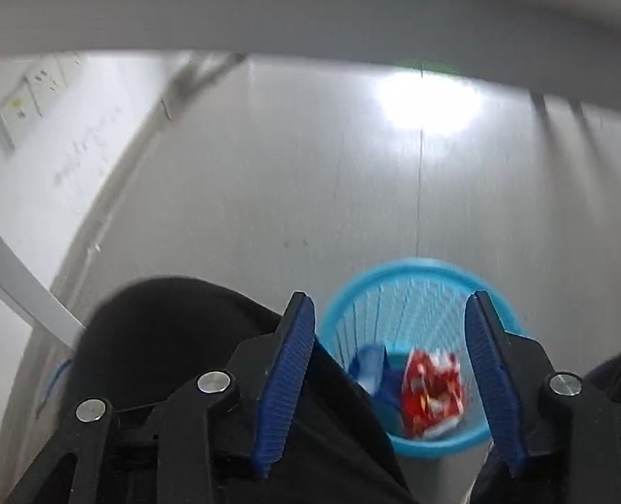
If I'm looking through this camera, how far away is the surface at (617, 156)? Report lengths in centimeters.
Roughly 103.1 cm.

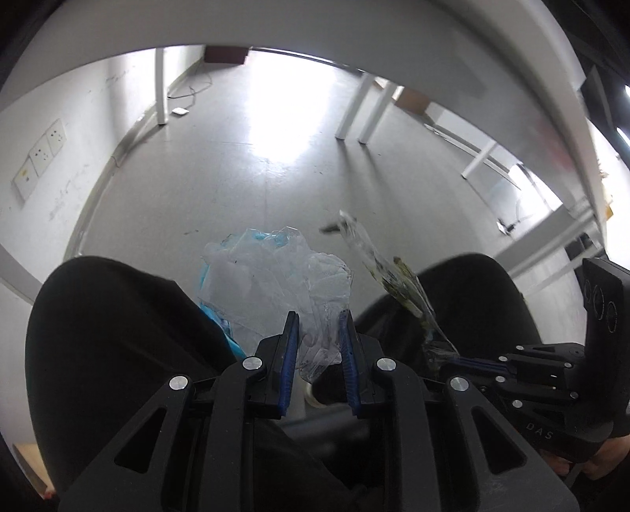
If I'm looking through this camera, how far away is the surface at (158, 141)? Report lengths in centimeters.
Roughly 84.4 cm.

